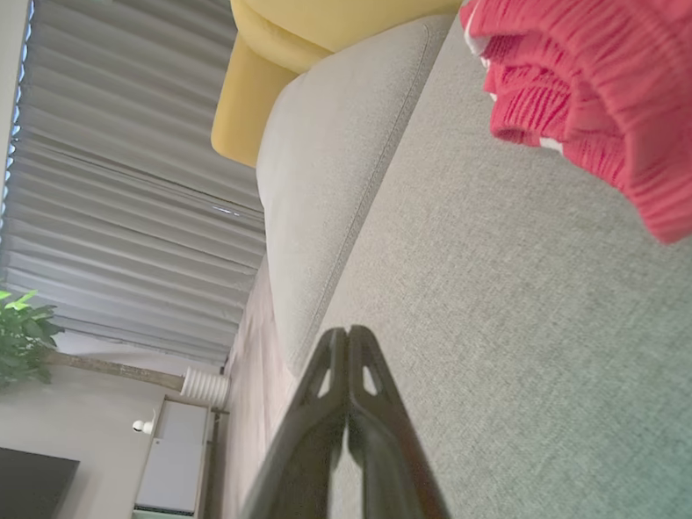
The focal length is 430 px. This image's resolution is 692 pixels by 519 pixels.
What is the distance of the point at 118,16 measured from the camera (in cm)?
311.9

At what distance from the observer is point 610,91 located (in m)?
0.101

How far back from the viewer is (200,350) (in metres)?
4.044

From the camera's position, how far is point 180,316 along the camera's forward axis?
3.908 metres

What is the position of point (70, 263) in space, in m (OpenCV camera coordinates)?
(-2.298, 0.030, 3.591)

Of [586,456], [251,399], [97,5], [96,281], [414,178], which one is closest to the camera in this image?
[586,456]

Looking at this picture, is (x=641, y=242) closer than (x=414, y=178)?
Yes

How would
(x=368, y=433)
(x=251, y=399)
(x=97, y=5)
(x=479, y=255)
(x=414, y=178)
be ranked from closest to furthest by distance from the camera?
1. (x=368, y=433)
2. (x=479, y=255)
3. (x=414, y=178)
4. (x=251, y=399)
5. (x=97, y=5)

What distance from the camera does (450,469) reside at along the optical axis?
0.562 feet

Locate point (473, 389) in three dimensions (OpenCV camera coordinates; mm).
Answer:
(53, 54, 176)

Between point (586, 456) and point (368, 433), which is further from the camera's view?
point (586, 456)

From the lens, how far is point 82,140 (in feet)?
10.873

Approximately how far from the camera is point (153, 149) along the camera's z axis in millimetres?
3422

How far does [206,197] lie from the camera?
360.1cm

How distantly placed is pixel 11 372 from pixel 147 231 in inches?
55.77

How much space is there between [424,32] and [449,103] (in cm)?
30.4

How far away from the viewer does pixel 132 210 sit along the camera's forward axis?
353.5 centimetres

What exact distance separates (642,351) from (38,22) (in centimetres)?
401.4

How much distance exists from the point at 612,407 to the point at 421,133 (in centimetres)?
25.1

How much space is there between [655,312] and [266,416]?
211.3cm

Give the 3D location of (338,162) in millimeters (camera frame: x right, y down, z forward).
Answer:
(-11, -136, 630)

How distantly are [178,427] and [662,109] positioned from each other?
3117 mm

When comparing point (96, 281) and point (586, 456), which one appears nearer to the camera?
point (586, 456)
